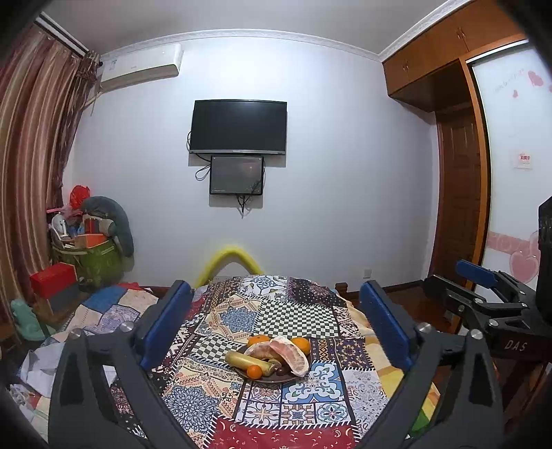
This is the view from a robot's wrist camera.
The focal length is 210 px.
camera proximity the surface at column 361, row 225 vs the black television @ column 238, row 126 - The black television @ column 238, row 126
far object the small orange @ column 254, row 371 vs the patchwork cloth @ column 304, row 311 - The patchwork cloth
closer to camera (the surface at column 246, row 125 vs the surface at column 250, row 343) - The surface at column 250, row 343
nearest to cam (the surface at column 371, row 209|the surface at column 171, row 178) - The surface at column 171, row 178
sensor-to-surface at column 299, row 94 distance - 155 centimeters
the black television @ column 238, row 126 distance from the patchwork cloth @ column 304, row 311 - 133 centimeters
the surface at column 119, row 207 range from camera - 136 centimeters
